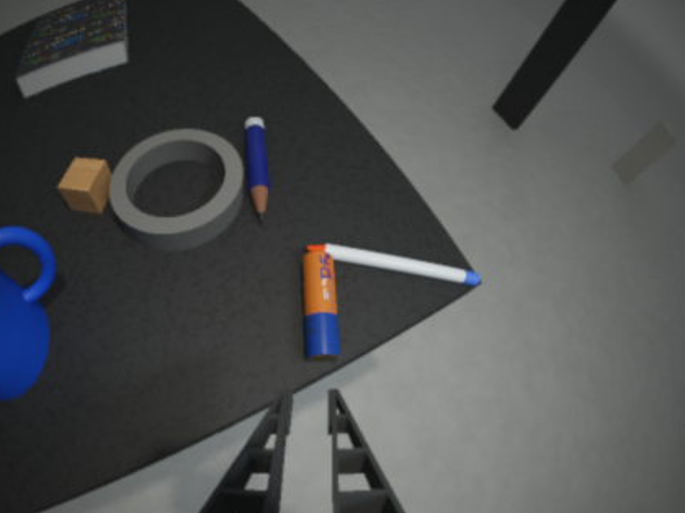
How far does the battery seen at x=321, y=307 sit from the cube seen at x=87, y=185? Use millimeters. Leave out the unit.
191
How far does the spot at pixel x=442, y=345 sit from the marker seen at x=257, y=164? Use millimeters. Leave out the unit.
932
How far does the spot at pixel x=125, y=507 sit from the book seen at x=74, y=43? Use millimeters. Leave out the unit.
972
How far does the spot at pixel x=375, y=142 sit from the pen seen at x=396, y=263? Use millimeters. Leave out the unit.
137
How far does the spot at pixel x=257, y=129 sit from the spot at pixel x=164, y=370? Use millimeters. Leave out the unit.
204
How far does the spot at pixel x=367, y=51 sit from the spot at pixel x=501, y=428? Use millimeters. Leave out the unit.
1902
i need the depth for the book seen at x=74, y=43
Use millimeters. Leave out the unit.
285
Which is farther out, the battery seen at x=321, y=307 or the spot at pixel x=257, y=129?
spot at pixel x=257, y=129
